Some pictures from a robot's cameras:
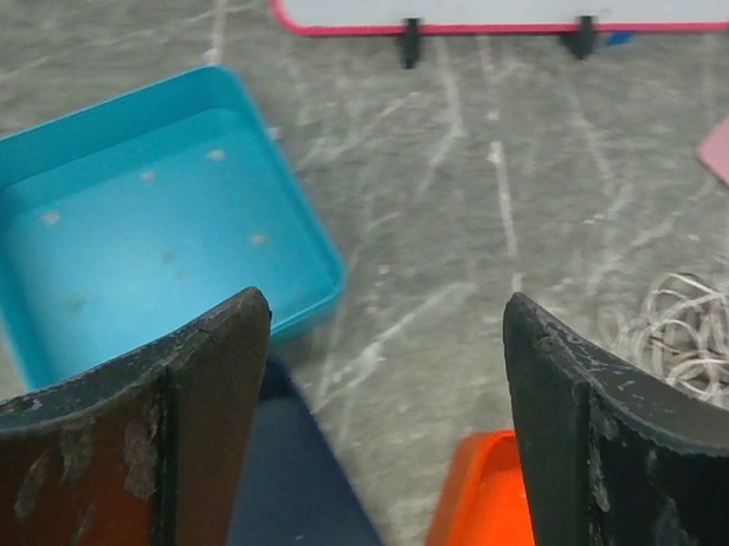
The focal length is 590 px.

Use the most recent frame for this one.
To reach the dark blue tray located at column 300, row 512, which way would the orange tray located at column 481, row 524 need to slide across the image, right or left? left
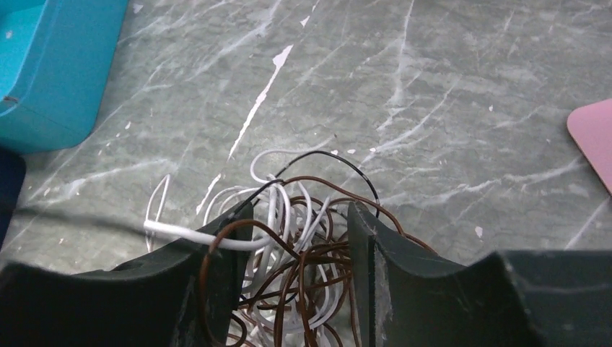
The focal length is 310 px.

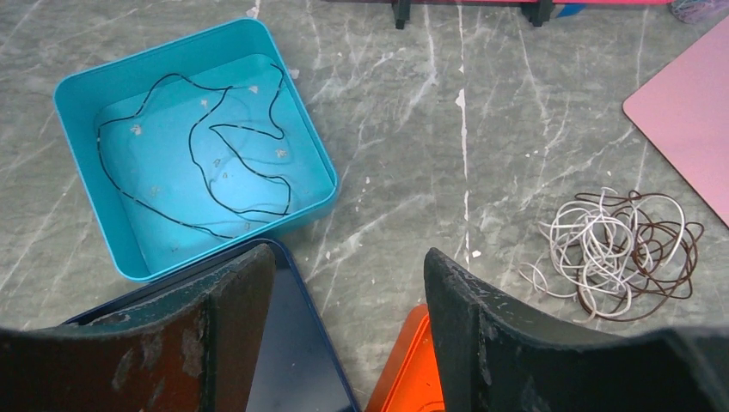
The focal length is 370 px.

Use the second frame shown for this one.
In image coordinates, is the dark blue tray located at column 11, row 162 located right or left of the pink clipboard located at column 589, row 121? left
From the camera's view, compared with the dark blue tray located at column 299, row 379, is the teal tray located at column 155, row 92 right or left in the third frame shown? left
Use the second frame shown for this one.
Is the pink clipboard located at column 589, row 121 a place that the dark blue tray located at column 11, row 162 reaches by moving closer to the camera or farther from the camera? closer
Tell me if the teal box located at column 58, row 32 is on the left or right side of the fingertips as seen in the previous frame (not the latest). left
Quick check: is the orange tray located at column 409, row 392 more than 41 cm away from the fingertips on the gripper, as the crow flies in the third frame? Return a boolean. false
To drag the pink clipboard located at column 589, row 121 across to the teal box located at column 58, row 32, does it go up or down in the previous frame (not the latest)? up
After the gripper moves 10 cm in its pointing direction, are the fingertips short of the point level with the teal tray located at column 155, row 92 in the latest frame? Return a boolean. true
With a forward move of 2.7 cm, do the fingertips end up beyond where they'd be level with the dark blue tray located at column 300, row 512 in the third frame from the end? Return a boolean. true
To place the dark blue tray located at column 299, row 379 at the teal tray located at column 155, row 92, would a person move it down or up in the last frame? up
